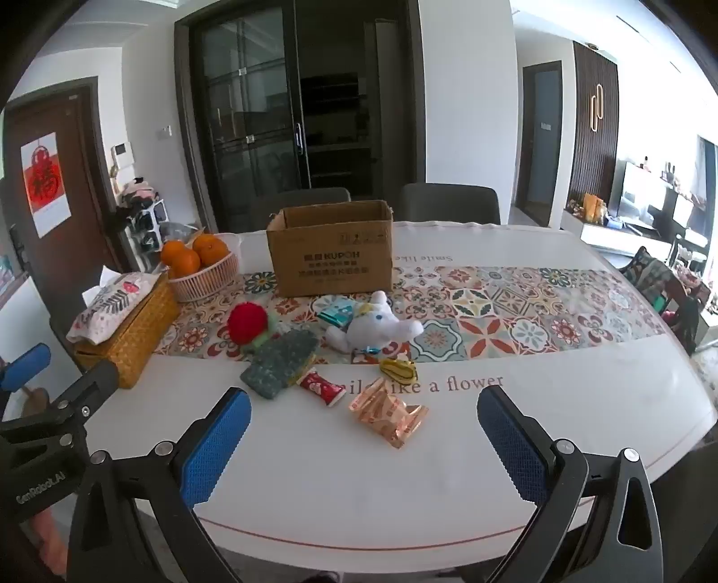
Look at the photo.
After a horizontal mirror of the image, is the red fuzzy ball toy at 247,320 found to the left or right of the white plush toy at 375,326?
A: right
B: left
A
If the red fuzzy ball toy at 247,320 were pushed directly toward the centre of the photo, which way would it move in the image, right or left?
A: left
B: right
B
